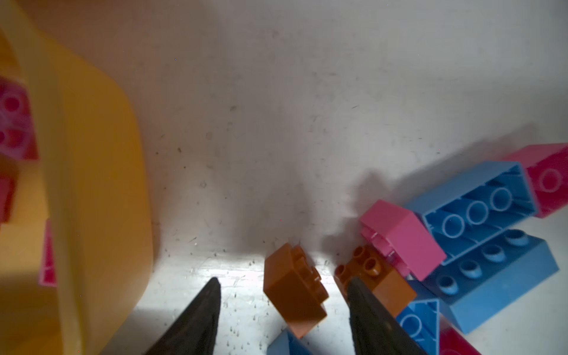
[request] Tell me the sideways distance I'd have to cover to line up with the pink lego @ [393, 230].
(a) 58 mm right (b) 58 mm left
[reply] a
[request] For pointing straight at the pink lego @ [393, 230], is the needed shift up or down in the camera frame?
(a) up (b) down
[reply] a
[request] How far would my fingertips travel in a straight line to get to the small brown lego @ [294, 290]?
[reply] 13 mm
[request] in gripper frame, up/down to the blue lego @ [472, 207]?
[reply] 17 mm up
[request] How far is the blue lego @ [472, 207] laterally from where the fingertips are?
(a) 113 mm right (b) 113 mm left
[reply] a
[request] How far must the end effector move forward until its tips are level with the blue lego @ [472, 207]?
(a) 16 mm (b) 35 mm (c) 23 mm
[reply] b
